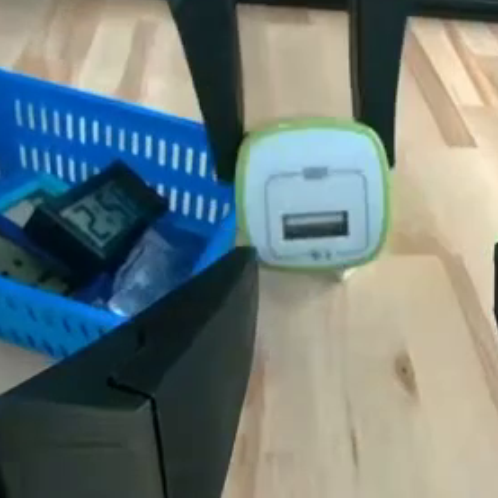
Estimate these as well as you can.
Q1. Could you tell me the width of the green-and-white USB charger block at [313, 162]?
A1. approximately 3 centimetres

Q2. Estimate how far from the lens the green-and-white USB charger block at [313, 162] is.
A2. approximately 11 centimetres

